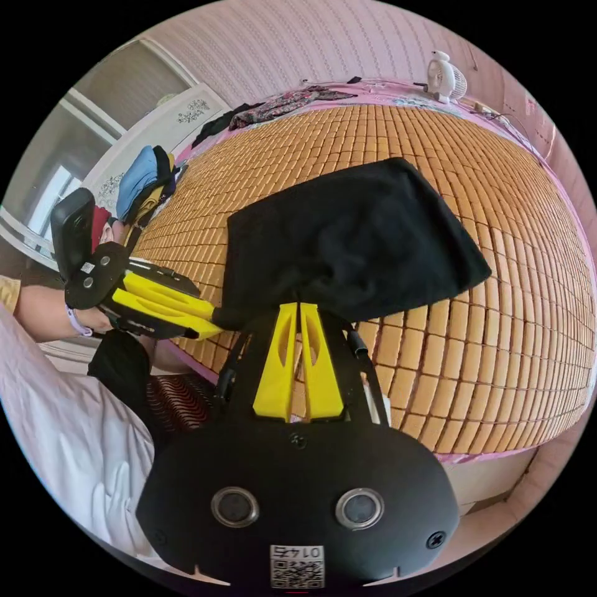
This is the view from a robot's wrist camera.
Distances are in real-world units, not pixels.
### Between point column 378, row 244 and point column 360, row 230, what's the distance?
26 millimetres or so.

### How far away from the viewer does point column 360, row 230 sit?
The depth is 173 millimetres.

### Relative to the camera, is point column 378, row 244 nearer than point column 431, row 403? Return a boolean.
false

